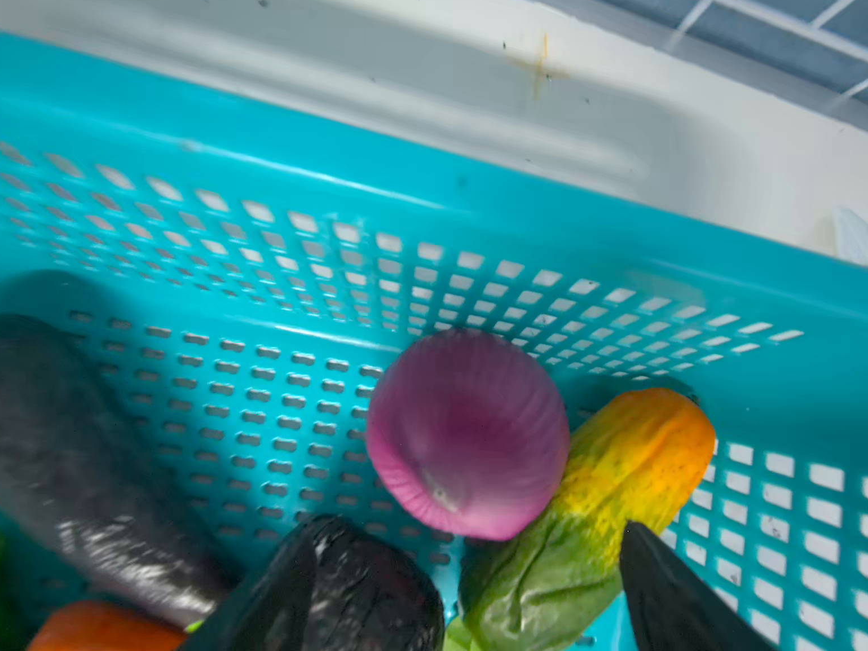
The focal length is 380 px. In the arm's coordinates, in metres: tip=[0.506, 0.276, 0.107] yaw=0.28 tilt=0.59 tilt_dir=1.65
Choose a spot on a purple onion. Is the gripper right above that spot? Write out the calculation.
Purple onion: at (466, 421)
Going straight down, the gripper lands at: (446, 508)
Offset right in the picture ≈ 0.005 m
Offset up in the picture ≈ 0.026 m
Picture right, in the arm's axes = (cos(yaw), sin(yaw)) = (cos(0.28), sin(0.28)) = (0.961, 0.276)
Picture up, in the arm's axes = (-sin(yaw), cos(yaw)) = (-0.276, 0.961)
Move = offset right × picture right + offset up × picture up = 0.005 × (0.961, 0.276) + 0.026 × (-0.276, 0.961) = (-0.002, 0.026) m
New position = tip + move = (0.506, 0.276) + (-0.002, 0.026) = (0.504, 0.302) m
Distance to move = √((-0.002)² + 0.026²) = 0.026 m
Lined up (within 0.02 m)? 0.026 ≥ 0.02, so no
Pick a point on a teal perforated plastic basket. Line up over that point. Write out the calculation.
Teal perforated plastic basket: at (244, 245)
Going straight down, the gripper lands at: (446, 508)
Offset right in the picture ≈ -0.061 m
Offset up in the picture ≈ 0.074 m
Picture right, in the arm's axes = (cos(yaw), sin(yaw)) = (cos(0.28), sin(0.28)) = (0.961, 0.276)
Picture up, in the arm's axes = (-sin(yaw), cos(yaw)) = (-0.276, 0.961)
Move = offset right × picture right + offset up × picture up = -0.061 × (0.961, 0.276) + 0.074 × (-0.276, 0.961) = (-0.079, 0.054) m
New position = tip + move = (0.506, 0.276) + (-0.079, 0.054) = (0.427, 0.330) m
Distance to move = √((-0.079)² + 0.054²) = 0.096 m
Lined up before moving (within 0.02 m)? 0.096 ≥ 0.02, so no
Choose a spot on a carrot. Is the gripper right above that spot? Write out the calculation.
Carrot: at (86, 626)
Going straight down, the gripper lands at: (446, 508)
Offset right in the picture ≈ -0.122 m
Offset up in the picture ≈ -0.041 m
Picture right, in the arm's axes = (cos(yaw), sin(yaw)) = (cos(0.28), sin(0.28)) = (0.961, 0.276)
Picture up, in the arm's axes = (-sin(yaw), cos(yaw)) = (-0.276, 0.961)
Move = offset right × picture right + offset up × picture up = -0.122 × (0.961, 0.276) + (-0.041) × (-0.276, 0.961) = (-0.106, -0.073) m
New position = tip + move = (0.506, 0.276) + (-0.106, -0.073) = (0.400, 0.203) m
Distance to move = √((-0.106)² + (-0.073)²) = 0.129 m
Lined up (within 0.02 m)? 0.129 ≥ 0.02, so no
